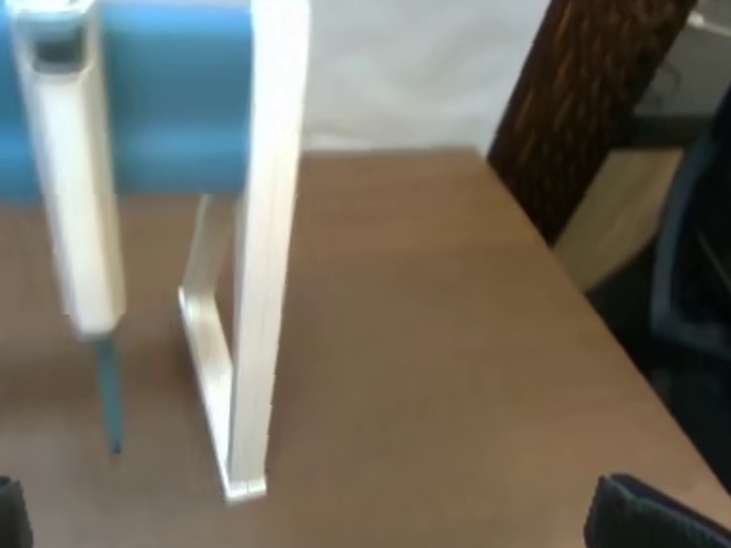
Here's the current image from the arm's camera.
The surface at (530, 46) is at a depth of 68.2 centimeters.
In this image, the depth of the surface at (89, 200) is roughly 21.1 centimeters.
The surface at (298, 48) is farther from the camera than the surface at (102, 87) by 3.1 centimeters.
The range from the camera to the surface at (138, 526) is 35.9 centimeters.
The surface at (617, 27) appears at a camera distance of 71.6 centimeters.
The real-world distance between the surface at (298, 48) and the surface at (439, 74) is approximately 45.4 centimeters.
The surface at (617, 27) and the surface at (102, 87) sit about 66.3 centimeters from each other.
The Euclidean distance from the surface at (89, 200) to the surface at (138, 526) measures 23.6 centimeters.
